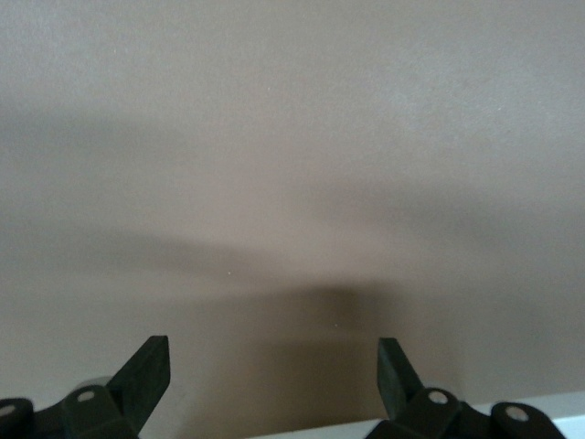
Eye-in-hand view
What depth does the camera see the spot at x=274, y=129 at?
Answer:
9.5 in
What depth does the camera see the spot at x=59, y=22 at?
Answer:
8.5 in
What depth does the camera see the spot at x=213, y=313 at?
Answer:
11.0 in
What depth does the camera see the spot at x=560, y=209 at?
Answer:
10.9 in
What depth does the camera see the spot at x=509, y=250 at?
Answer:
11.1 in
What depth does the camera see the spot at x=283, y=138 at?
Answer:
9.6 in
